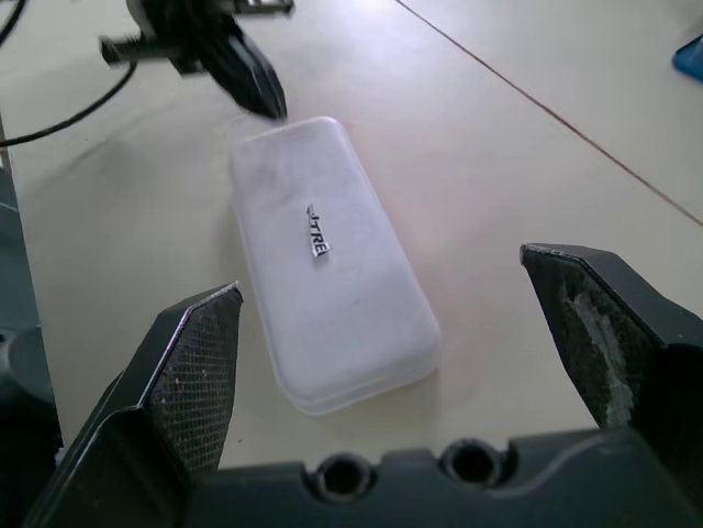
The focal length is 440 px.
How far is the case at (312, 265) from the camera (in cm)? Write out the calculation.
Real span: about 9.0 cm
Edges: (253, 286), (396, 238)
Span in the image = sqrt((396 - 253)^2 + (286 - 238)^2) = 151 px
Depth = focal length * real span / span in the image = 440 * 9.0 / 151 = 26.2 cm
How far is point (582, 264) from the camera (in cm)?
7.6
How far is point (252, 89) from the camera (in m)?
0.253
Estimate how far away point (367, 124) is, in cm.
34.3
